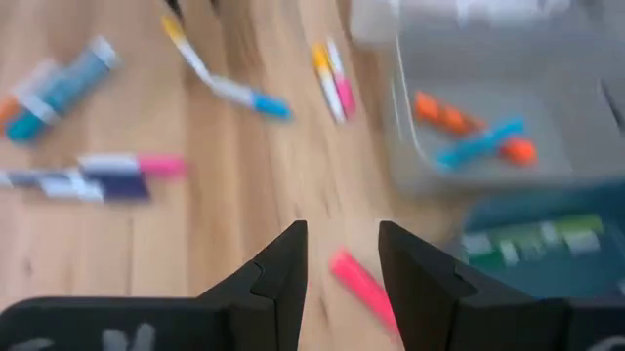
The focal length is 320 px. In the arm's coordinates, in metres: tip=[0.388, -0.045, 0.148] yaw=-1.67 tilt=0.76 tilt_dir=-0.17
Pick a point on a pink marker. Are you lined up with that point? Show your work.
Pink marker: pixel (361, 283)
Going straight down, the gripper lands at: (313, 277)
Error right in the picture ≈ 0.035 m
Error up in the picture ≈ -0.006 m
Picture right, in the arm's axes = (cos(yaw), sin(yaw)) = (cos(-1.67), sin(-1.67)) = (-0.099, -0.995)
Picture up, in the arm's axes = (-sin(yaw), cos(yaw)) = (0.995, -0.099)
Move = error right · picture right + error up · picture up = 0.035 · (-0.099, -0.995) + (-0.006) · (0.995, -0.099) = (-0.009, -0.034) m
Goal = tip + move = (0.388, -0.045) + (-0.009, -0.034) = (0.379, -0.079) m
Length of the move = √((-0.009)² + (-0.034)²) = 0.035 m
Lined up (within 0.02 m)? 0.035 ≥ 0.02, so no
